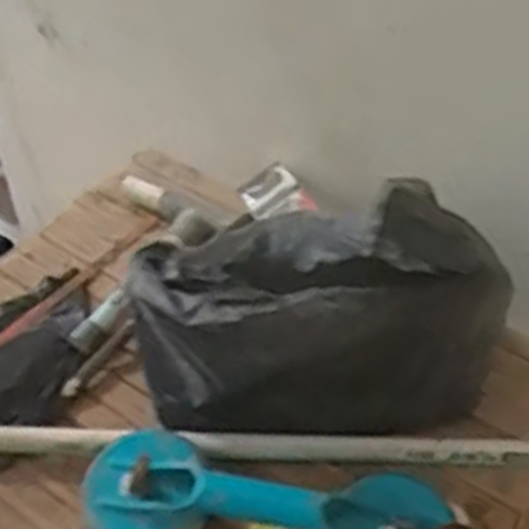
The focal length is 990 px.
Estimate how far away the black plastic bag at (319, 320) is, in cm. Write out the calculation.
Edge pixels: (144, 374), (510, 276)
Real span: about 31.2 cm
Span in the image = sqrt((510 - 144)^2 + (374 - 276)^2) = 379 px
Distance = focal length * real span / span in the image = 990 * 31.2 / 379 = 81.5 cm
